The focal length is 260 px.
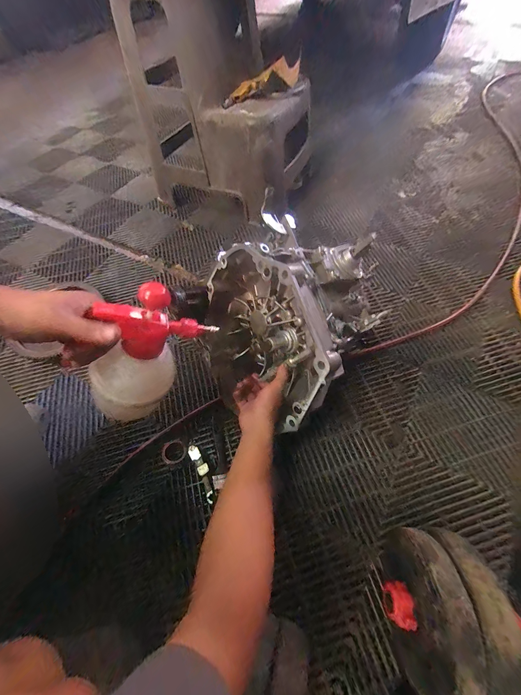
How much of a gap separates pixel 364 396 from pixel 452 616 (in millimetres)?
373

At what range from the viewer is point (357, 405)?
0.598 meters

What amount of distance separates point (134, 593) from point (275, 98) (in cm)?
119.1

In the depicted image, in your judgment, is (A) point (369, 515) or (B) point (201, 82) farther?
(B) point (201, 82)

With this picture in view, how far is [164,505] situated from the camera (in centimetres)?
52.1

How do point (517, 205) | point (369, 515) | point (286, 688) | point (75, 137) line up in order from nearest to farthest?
point (286, 688) < point (369, 515) < point (517, 205) < point (75, 137)

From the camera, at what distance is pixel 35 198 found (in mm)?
1096

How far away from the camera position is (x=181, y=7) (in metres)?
0.708

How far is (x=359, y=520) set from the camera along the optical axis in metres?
0.481

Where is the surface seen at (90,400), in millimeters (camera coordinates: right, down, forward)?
(-409, 127, 636)

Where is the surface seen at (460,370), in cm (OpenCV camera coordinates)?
(46.9, 5.4, 62.1)

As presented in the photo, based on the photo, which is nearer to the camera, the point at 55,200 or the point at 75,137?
the point at 55,200

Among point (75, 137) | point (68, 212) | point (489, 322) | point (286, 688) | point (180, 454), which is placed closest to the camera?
point (286, 688)

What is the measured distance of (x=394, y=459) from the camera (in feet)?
1.758

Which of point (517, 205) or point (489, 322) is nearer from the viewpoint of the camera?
point (489, 322)

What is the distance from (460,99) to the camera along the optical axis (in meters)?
1.263

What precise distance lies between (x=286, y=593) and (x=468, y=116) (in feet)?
6.156

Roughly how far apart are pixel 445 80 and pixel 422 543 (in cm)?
209.8

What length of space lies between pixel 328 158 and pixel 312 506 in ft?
4.072

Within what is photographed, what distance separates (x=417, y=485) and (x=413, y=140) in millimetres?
1364

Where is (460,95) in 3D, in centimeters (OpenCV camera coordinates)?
(97.1, -122.5, 128.5)

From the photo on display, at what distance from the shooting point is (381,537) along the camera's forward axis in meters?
0.459

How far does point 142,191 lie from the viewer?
1075 millimetres
